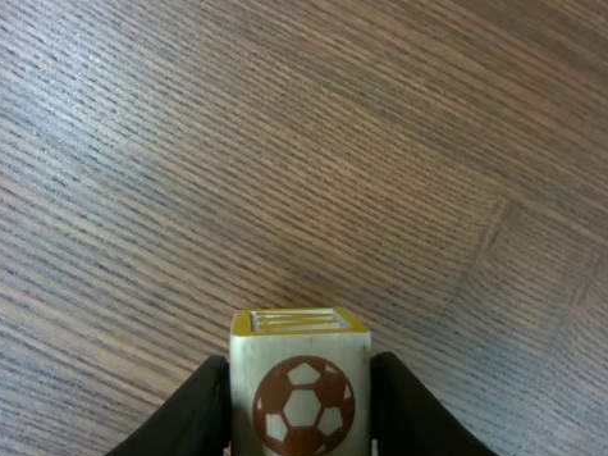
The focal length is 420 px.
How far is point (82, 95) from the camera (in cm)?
11.0
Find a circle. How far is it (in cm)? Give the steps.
Pixel: (304, 411)
Endpoints: (254, 407), (355, 407)
Size in the image = 355 - 254 = 101 px
Real size ~ 1.9 cm
Distance from the camera = focal length * real size / size in the image = 420 * 1.9 / 101 = 7.9 cm
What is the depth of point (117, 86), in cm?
11.1
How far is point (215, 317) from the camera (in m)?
0.114
